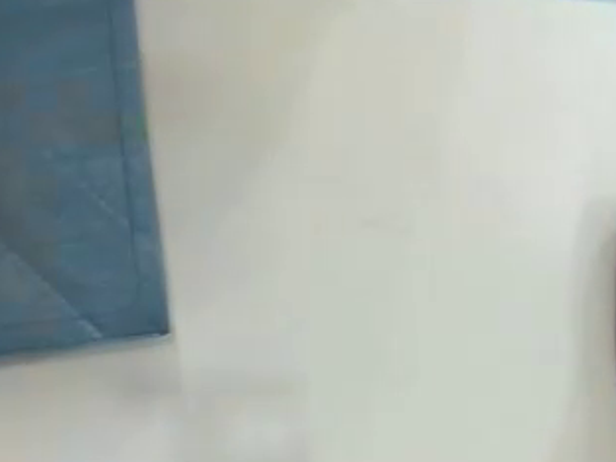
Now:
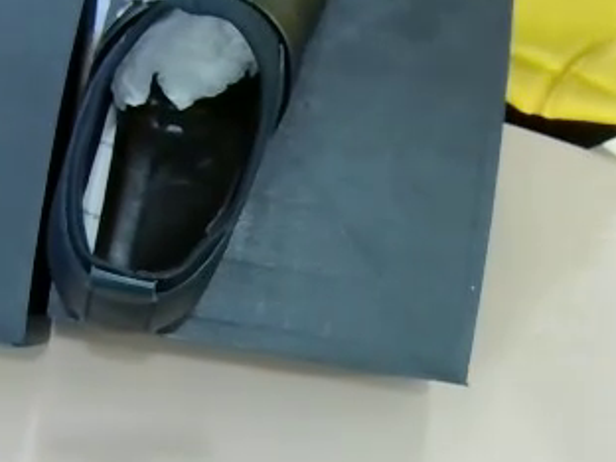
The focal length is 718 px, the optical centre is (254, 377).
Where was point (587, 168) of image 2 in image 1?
[347, 4]
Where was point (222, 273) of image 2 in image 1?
out of view
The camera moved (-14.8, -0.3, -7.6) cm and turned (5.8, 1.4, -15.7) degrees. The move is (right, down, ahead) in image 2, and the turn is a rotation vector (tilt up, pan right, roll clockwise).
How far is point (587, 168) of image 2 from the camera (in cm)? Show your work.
Match in image 1: (347, 4)
Lens distortion: too large to triangulate
Depth by eye: about 47.1 cm
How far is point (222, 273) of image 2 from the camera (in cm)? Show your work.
Match in image 1: out of view, so can't triangulate
Depth by eye: about 33.6 cm
